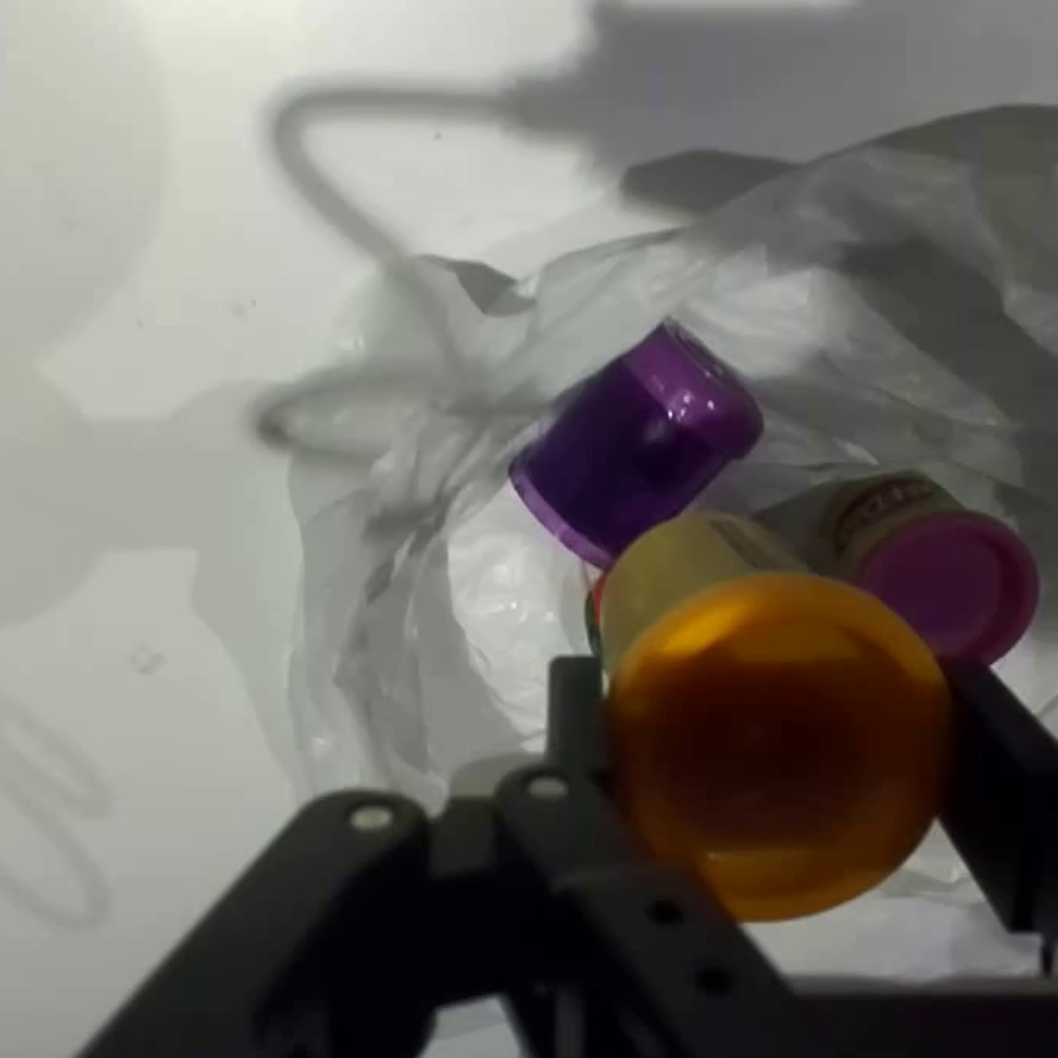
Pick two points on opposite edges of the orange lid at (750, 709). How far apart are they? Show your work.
Physical size: about 4.7 cm
Opposite edges: (655, 623), (909, 853)
Size in pixels = sqrt((909 - 655)^2 + (853 - 623)^2) = 343 px
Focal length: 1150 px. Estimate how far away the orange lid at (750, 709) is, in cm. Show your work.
Depth = focal length * physical size / size in pixels = 1150 * 4.7 / 343 = 15.8 cm
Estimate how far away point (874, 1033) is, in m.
0.09
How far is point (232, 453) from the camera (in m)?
0.34
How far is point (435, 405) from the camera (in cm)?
29.7
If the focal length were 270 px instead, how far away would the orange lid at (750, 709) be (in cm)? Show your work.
Depth = focal length * physical size / size in pixels = 270 * 4.7 / 343 = 3.7 cm
